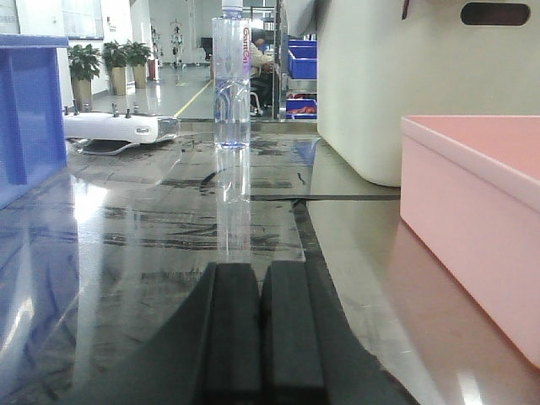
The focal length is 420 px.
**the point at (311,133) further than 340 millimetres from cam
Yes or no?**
Yes.

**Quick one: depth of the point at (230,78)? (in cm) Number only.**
62.8

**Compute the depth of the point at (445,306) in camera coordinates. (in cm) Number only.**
27.8

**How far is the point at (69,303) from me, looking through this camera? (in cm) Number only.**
27.2

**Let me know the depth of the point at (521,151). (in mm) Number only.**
410

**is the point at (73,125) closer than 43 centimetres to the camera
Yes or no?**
No.

